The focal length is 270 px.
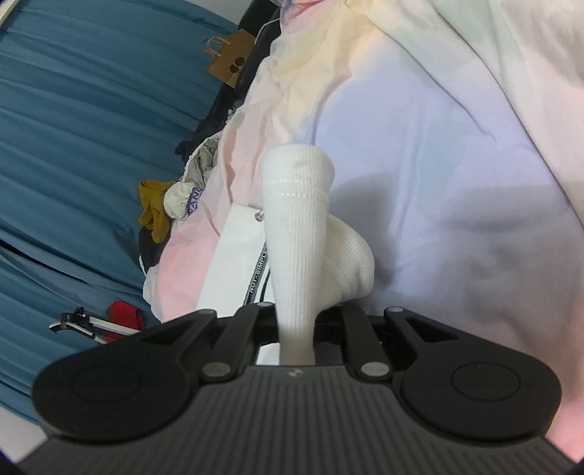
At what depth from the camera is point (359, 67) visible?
0.214 metres

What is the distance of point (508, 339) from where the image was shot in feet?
0.304

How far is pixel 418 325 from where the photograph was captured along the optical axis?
0.259ft

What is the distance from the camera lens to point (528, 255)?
0.312 ft

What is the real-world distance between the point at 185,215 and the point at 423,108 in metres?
0.906

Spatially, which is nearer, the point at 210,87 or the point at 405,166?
the point at 405,166

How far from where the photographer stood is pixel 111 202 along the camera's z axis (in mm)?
1207

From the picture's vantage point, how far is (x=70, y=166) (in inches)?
41.72

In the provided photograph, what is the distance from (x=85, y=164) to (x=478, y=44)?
162.8 cm

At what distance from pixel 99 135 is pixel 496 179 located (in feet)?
5.360

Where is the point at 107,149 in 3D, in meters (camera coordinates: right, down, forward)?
(-1.034, -0.443, 1.154)

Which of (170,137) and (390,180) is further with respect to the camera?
(170,137)

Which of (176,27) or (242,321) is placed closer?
(242,321)

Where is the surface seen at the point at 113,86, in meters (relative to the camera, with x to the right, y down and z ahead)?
(-1.024, -0.795, 1.081)

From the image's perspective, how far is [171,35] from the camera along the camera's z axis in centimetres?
114.9

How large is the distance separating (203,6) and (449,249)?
175.8 cm

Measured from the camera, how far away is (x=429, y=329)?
0.075m
